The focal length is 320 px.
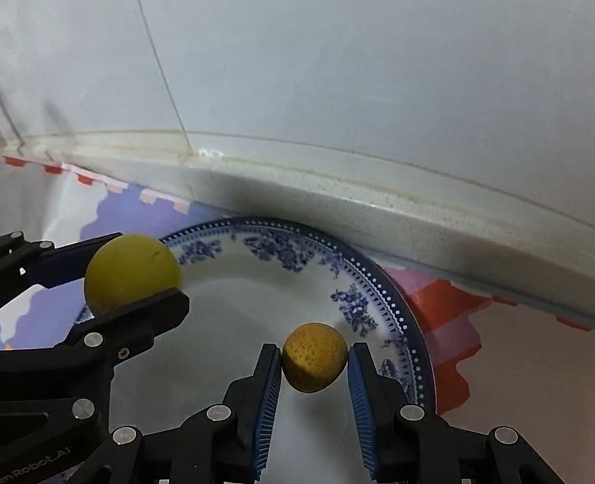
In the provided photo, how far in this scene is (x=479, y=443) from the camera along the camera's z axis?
0.194 feet

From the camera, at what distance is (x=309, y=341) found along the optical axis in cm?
11.4

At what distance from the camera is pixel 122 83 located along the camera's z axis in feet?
0.631

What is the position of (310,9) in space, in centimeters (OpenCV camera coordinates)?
(0.4, -9.8, 10.8)

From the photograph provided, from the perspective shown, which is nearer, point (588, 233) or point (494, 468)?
point (494, 468)

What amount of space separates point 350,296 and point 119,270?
0.371 feet

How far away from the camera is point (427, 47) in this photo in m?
0.099

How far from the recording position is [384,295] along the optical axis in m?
0.155

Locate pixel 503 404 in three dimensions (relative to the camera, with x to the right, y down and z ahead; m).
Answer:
(0.101, 0.078, 0.117)

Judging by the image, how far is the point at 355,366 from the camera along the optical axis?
0.323 feet

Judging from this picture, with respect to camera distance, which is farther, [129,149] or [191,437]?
[129,149]

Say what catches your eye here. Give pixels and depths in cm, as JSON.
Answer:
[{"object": "small speckled orange fruit", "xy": [315, 364], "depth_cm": 10.9}, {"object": "colourful patterned mat", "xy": [543, 377], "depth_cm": 11.8}, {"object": "plate", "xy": [362, 304], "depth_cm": 15.7}]

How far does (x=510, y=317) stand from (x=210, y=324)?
0.550 feet

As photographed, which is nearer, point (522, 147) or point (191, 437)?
point (191, 437)

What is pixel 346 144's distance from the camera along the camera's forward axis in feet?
0.514

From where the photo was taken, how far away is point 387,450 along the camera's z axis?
61 millimetres

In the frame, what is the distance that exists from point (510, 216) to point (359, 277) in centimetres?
8.6

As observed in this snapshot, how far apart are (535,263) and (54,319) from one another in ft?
1.071
